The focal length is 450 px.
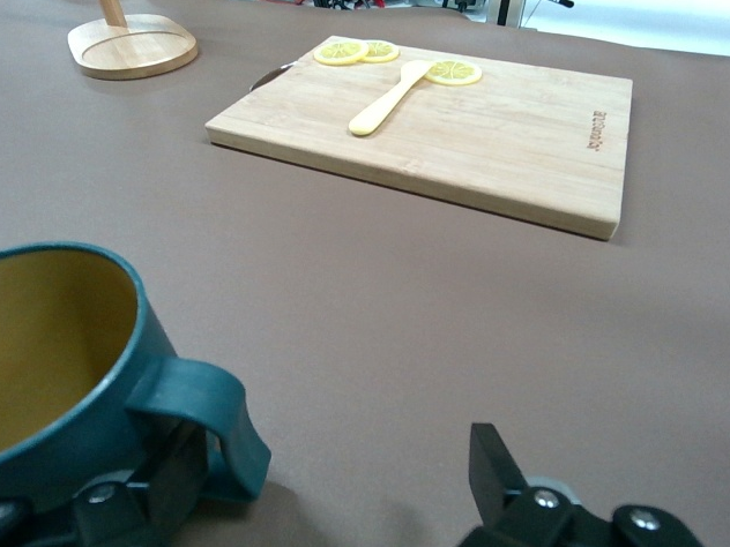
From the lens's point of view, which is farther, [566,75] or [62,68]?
[62,68]

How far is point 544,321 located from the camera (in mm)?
248

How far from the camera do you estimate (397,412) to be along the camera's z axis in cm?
21.2

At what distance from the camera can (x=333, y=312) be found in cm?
25.6

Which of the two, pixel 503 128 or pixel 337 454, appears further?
pixel 503 128

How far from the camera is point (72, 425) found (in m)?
0.11

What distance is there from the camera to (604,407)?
0.693 ft

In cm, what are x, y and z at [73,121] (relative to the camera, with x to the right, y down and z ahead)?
(-27.9, -14.5, 42.7)

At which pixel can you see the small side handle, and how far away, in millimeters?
[208, 426], 123 millimeters

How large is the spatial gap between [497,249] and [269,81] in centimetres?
31.6

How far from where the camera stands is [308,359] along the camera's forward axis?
23.4 cm

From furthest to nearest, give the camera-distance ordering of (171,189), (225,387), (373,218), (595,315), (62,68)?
(62,68) → (171,189) → (373,218) → (595,315) → (225,387)

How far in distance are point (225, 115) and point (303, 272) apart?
19.7 cm

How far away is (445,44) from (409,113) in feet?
0.61

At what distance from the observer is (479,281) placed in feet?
0.89

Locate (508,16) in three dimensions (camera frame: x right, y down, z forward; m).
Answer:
(0.173, -0.309, 0.536)

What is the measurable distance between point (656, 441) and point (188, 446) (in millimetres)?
198

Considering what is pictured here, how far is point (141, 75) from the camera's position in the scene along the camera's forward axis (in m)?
0.50
